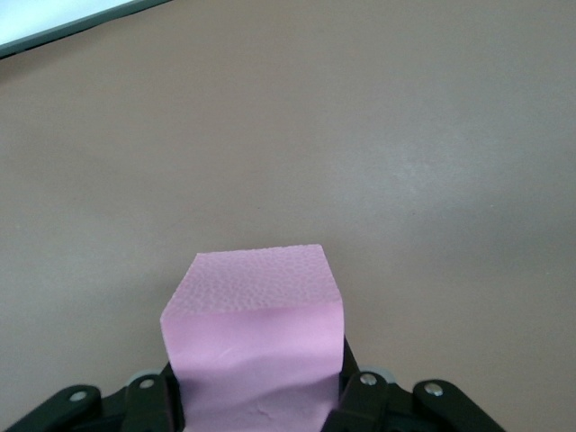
[request] Where in the image can you see the pink block?
[reply] 256,346
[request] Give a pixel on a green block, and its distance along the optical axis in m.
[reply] I don't see any green block in this image.
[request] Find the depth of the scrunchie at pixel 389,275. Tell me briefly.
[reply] I can't see the scrunchie here.
